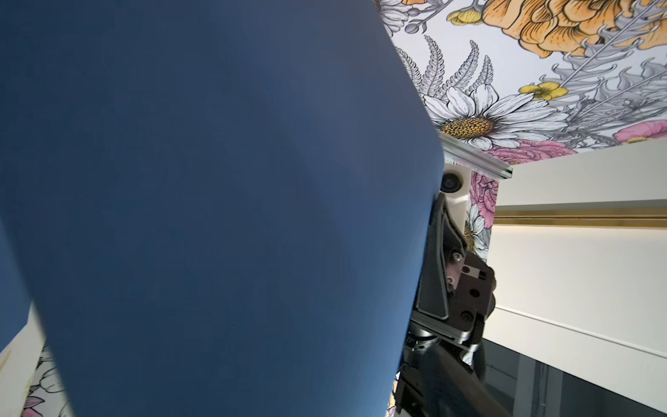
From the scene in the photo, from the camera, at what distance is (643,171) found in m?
1.333

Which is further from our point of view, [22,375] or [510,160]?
[510,160]

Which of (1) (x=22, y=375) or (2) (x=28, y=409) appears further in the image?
(2) (x=28, y=409)

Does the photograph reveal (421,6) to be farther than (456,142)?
No

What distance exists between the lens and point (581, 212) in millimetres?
1524

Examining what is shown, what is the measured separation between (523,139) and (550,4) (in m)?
0.391

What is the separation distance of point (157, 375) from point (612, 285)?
6.186 feet

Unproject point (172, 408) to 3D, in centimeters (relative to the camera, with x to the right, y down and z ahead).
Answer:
(-4.7, 5.4, 8.1)

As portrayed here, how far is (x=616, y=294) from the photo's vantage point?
54.98 inches

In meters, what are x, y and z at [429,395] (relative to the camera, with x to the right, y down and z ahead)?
(0.031, 0.057, 0.098)

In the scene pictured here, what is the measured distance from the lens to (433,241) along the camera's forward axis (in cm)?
19.5

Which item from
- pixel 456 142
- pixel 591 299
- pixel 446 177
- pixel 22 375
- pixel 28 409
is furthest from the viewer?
pixel 591 299

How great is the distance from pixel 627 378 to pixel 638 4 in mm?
1625

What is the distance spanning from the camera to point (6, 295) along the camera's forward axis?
10.26 inches

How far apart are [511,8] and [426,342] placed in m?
0.400

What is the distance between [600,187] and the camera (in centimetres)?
146.0

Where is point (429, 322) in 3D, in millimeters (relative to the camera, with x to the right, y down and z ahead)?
(67, 76, 213)

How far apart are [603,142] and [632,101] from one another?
0.169m

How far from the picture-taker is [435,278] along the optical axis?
0.656 ft

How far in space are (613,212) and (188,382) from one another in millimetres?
1871

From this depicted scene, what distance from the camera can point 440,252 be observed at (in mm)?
200

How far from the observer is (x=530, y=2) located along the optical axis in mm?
372

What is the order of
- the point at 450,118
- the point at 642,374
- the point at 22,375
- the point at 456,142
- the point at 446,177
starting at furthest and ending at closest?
the point at 642,374
the point at 456,142
the point at 450,118
the point at 22,375
the point at 446,177
